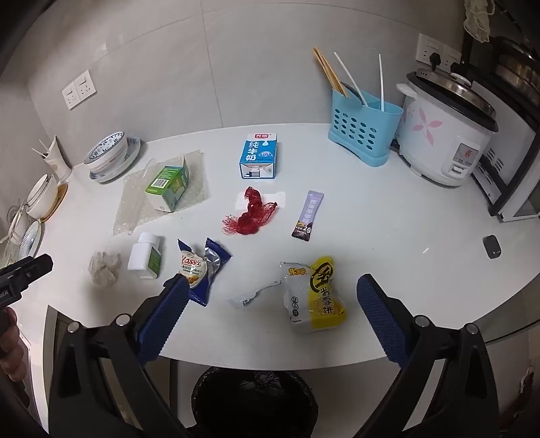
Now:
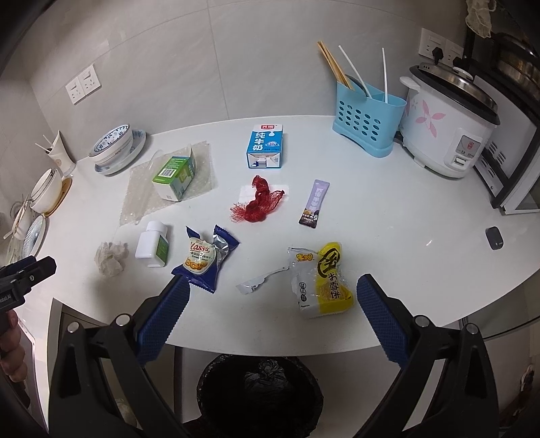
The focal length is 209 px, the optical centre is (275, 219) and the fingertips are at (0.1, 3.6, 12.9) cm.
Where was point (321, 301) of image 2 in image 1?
[313, 316]
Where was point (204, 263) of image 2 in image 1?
[195, 277]
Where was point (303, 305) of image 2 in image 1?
[295, 320]
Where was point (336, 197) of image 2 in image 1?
[331, 209]
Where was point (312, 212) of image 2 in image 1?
[305, 224]
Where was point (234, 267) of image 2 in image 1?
[226, 281]
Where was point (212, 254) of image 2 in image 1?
[203, 268]
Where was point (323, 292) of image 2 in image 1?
[315, 307]
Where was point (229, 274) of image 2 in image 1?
[221, 287]
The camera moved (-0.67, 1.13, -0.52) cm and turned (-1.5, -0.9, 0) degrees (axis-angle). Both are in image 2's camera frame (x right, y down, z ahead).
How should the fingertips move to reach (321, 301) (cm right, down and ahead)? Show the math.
In image 1: (313, 316)
Lens distortion: small
Corrected for the turn = (313, 316) rotated by (1.5, 0.9, 0) degrees = (316, 310)
Parallax in y = 310 - 301 = 9 px, too small to triangulate
Depth ≈ 24.2 cm
Right of the camera ≈ 5.7 cm
Down from the camera ≈ 10.2 cm
From the fingertips = (right, down, depth) - fingertips = (5.7, 10.2, 24.2) - (0.1, 3.6, 12.9) = (5.6, 6.6, 11.3) cm
Between the fingers? no
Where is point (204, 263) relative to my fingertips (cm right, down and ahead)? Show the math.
In image 1: (195, 277)
Lens distortion: small
Corrected for the turn = (195, 277) rotated by (1.5, 0.9, 0) degrees = (199, 271)
Parallax in y = 271 - 263 = 8 px, too small to triangulate
Depth ≈ 26.2 cm
Right of the camera ≈ -9.5 cm
Down from the camera ≈ 5.8 cm
From the fingertips = (right, down, depth) - fingertips = (-9.5, 5.8, 26.2) - (0.1, 3.6, 12.9) = (-9.6, 2.2, 13.3) cm
Between the fingers? no
